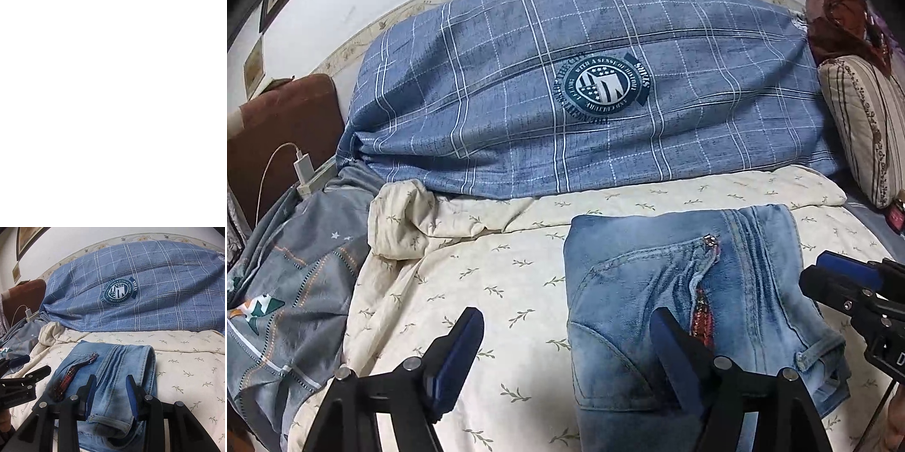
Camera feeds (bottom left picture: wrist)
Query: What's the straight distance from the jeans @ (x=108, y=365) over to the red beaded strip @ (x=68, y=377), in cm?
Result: approx 7.5 centimeters
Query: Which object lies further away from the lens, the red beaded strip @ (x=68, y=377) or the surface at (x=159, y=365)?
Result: The surface at (x=159, y=365) is the more distant one.
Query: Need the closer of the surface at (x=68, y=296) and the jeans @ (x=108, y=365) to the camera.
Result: The closer one is the jeans @ (x=108, y=365).
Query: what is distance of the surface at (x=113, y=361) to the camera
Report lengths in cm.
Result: Around 18.1 centimeters.
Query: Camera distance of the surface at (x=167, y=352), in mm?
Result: It's 257 millimeters away.
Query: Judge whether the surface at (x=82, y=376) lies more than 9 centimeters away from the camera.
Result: Yes.
